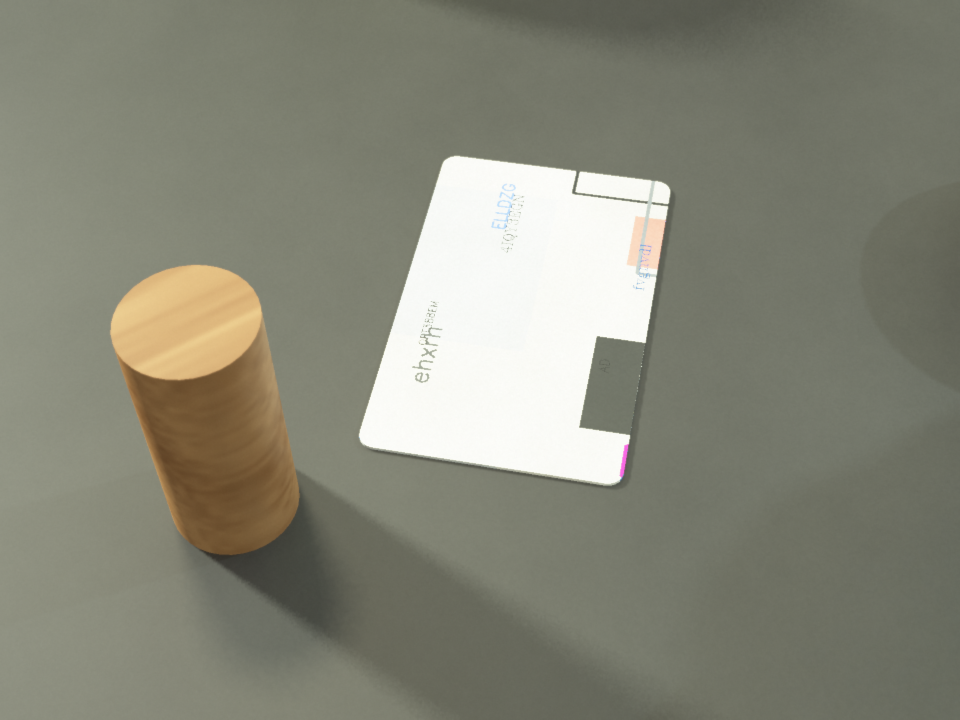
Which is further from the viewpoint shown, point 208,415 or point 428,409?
point 428,409

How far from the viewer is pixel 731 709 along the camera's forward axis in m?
0.253

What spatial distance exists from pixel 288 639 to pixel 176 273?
0.231ft

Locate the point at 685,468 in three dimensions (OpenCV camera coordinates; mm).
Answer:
(41, 22, 285)

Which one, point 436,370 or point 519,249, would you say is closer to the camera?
point 436,370

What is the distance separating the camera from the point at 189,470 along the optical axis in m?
0.252

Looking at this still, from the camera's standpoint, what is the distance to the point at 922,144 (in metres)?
0.342

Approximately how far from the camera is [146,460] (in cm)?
28.8

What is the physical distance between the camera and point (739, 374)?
0.300 metres

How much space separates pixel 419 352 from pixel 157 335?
78 mm

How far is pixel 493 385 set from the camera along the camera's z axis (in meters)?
0.298

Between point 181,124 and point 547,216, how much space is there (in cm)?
9.5

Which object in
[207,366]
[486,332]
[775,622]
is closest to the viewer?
[207,366]

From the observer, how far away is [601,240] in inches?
12.72

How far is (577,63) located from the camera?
0.363 m

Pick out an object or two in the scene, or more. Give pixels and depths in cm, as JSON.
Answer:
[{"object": "cylinder", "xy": [208, 405], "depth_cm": 23.8}]

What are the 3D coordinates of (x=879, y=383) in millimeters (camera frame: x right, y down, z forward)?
(83, 5, 297)

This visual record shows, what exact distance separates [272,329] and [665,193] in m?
0.096
